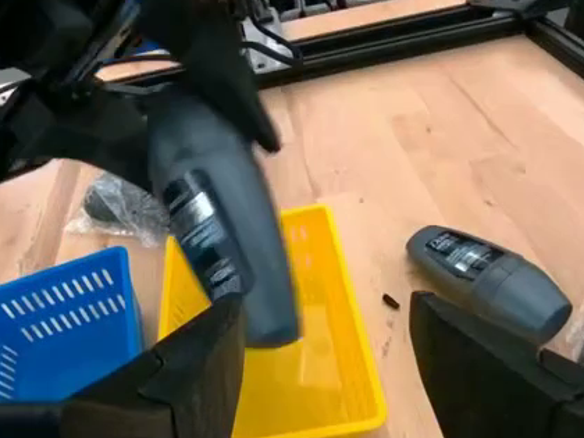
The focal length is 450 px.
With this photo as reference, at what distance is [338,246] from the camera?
0.277m

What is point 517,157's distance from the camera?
401 mm

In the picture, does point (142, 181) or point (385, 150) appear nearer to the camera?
point (142, 181)

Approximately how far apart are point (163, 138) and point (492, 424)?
0.494ft

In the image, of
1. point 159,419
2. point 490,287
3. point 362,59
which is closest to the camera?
point 159,419

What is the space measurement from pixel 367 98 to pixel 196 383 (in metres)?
0.475

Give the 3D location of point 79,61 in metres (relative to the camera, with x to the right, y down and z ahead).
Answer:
(-0.085, -0.063, 0.181)

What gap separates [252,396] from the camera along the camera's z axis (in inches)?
10.95

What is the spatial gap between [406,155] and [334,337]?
203mm

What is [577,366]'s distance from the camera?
68 millimetres

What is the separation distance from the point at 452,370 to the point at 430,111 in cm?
42.2

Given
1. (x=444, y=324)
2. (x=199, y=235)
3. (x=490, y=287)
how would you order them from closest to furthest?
1. (x=444, y=324)
2. (x=199, y=235)
3. (x=490, y=287)

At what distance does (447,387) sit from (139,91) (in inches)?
20.92

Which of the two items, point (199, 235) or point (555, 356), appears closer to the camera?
point (555, 356)

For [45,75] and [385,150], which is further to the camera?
[385,150]

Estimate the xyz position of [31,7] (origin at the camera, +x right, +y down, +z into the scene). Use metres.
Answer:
(-0.092, -0.075, 0.159)

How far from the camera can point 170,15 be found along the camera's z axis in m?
0.160

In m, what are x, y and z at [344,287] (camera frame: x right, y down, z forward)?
(0.030, 0.039, 0.260)

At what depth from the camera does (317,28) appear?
622mm

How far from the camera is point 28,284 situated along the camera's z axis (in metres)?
0.298

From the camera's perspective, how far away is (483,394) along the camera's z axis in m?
0.074

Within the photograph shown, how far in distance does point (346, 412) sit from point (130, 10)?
0.231 meters

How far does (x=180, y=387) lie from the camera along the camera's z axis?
0.200ft
